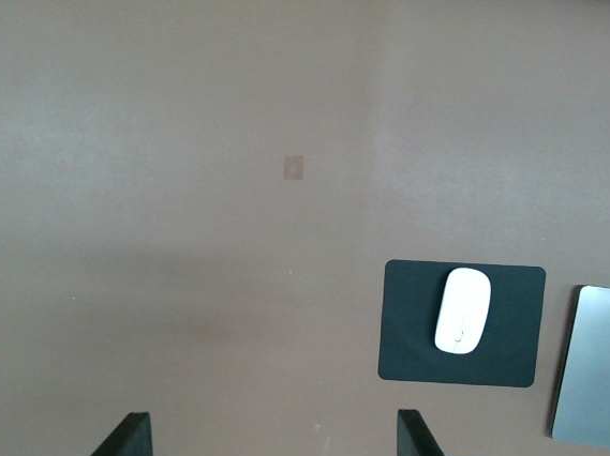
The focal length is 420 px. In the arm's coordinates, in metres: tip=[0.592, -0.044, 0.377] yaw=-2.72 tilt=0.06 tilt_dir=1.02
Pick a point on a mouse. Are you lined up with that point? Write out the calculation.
Mouse: pixel (464, 307)
Where the gripper would land: (309, 272)
Offset right in the image: about 0.197 m
Offset up in the image: about -0.045 m
Image right, in the arm's axes = (cos(yaw), sin(yaw)) = (cos(-2.72), sin(-2.72)) = (-0.912, -0.409)
Image up, in the arm's axes = (-sin(yaw), cos(yaw)) = (0.409, -0.912)
Move = offset right * image right + offset up * image up = 0.197 * (-0.912, -0.409) + (-0.045) * (0.409, -0.912) = (-0.198, -0.040) m
New position = tip + move = (0.592, -0.044) + (-0.198, -0.040) = (0.394, -0.084) m
Distance to move = sqrt((-0.198)^2 + (-0.040)^2) = 0.202 m
Lined up (within 0.02 m)? 0.202 >= 0.02, so no
